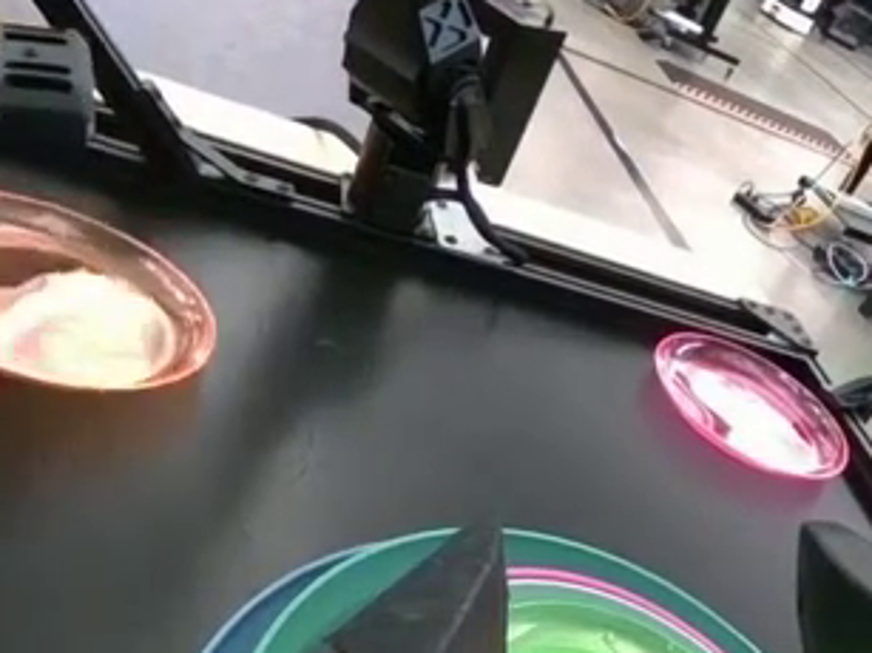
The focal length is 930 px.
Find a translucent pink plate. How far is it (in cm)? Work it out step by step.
Position in the image: (759, 415)
Edges: (660, 343), (837, 472)
Size in pixels = sqrt((837 - 660)^2 + (472 - 343)^2) = 219 px
Physical size: about 15.4 cm
Distance = focal length * physical size / size in pixels = 930 * 15.4 / 219 = 65.4 cm
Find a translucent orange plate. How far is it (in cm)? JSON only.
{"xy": [26, 288], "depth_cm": 43.1}
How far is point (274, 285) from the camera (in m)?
0.534
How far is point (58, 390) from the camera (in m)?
0.392
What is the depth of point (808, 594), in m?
0.098
